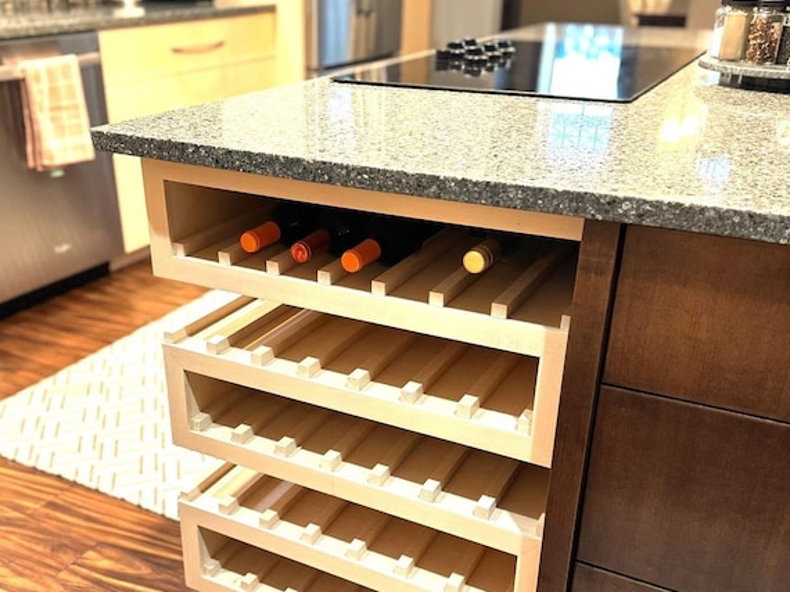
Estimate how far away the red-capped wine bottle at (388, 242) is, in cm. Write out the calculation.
Opposite edges: (342, 253), (436, 229)
Real size ≈ 13.6 cm
Size in the image = sqrt((436 - 342)^2 + (253 - 229)^2) = 97 px
Focal length ≈ 820 px
Depth = focal length * real size / size in the image = 820 * 13.6 / 97 = 115.0 cm
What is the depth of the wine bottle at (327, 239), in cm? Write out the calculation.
Opposite edges: (291, 244), (364, 224)
Real size ≈ 10.6 cm
Size in the image = sqrt((364 - 291)^2 + (244 - 224)^2) = 76 px
Depth = focal length * real size / size in the image = 820 * 10.6 / 76 = 114.4 cm
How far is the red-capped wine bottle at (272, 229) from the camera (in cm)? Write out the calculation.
Opposite edges: (241, 249), (312, 207)
Real size ≈ 11.9 cm
Size in the image = sqrt((312 - 241)^2 + (249 - 207)^2) = 82 px
Depth = focal length * real size / size in the image = 820 * 11.9 / 82 = 119.0 cm
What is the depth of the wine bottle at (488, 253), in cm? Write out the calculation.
Opposite edges: (466, 272), (511, 234)
Real size ≈ 6.8 cm
Size in the image = sqrt((511 - 466)^2 + (272 - 234)^2) = 59 px
Depth = focal length * real size / size in the image = 820 * 6.8 / 59 = 94.5 cm
